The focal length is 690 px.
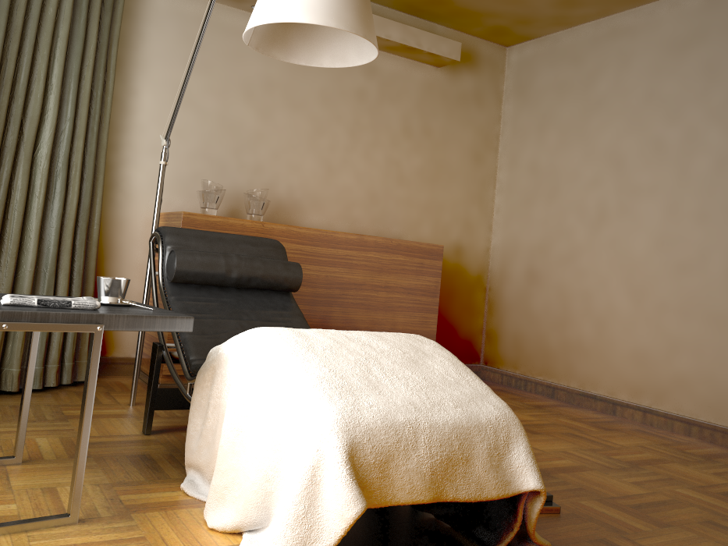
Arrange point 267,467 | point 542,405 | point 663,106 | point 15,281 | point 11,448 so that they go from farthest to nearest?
point 542,405, point 663,106, point 15,281, point 11,448, point 267,467

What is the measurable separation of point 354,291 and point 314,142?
101 centimetres

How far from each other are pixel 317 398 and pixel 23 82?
2132mm

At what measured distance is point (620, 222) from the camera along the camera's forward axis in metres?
4.17

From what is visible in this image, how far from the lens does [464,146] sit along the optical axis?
4.94 m

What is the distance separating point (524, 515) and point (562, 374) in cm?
277

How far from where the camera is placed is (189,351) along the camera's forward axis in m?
2.45

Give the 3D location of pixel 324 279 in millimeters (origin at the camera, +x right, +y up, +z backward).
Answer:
(-219, -35, -3890)

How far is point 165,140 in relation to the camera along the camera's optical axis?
10.1 ft

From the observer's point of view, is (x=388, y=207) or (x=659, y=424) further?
(x=388, y=207)

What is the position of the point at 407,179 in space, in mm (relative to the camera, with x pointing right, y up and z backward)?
(299, 639, -4689)

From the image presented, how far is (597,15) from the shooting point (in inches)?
170

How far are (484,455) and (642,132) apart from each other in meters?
2.99

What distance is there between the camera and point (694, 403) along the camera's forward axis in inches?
147

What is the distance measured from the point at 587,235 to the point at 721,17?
146cm

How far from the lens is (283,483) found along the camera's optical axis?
5.63 feet

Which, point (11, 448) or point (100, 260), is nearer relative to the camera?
point (11, 448)

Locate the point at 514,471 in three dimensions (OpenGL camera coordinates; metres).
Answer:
(0.37, -0.49, -1.77)

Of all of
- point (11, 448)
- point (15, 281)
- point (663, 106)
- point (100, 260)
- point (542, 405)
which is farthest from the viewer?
point (542, 405)

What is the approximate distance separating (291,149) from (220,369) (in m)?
2.39

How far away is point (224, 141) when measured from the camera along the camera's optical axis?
398cm

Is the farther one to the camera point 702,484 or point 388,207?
point 388,207

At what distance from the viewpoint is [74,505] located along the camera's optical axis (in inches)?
69.8
